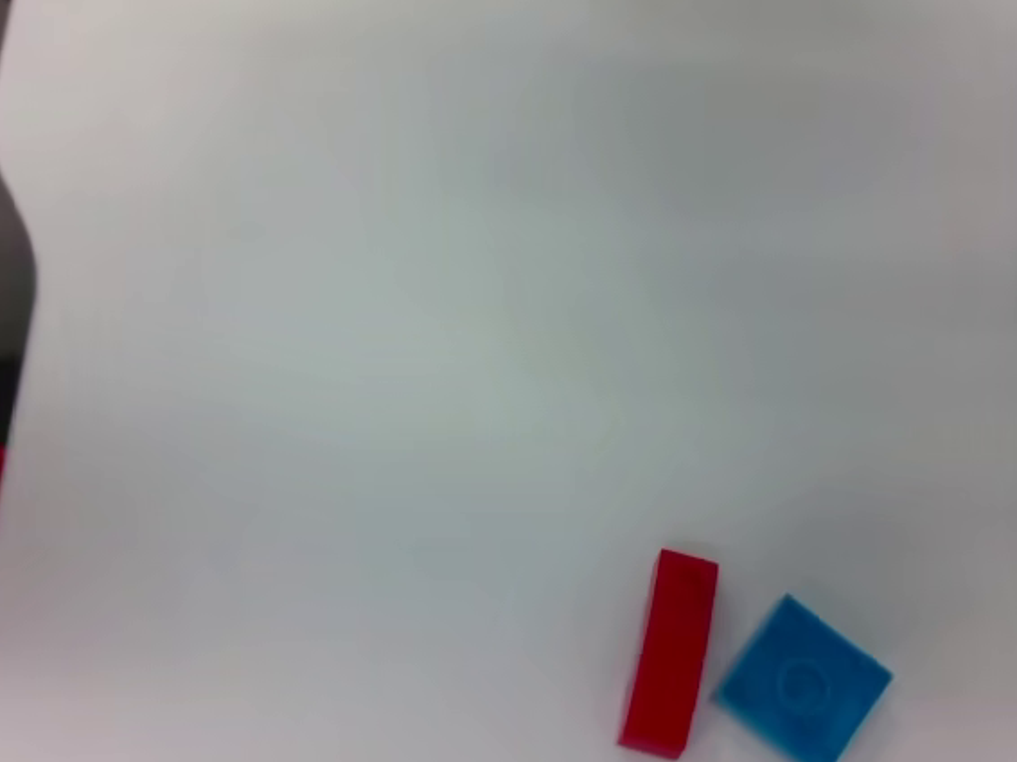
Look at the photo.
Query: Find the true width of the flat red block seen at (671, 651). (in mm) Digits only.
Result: 16
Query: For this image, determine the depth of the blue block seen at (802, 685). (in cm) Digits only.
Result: 27.7
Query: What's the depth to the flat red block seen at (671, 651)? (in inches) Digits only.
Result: 11.0
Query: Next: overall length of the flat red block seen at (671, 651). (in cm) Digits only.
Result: 5.1
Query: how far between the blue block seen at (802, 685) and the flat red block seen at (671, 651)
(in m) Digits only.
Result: 0.034
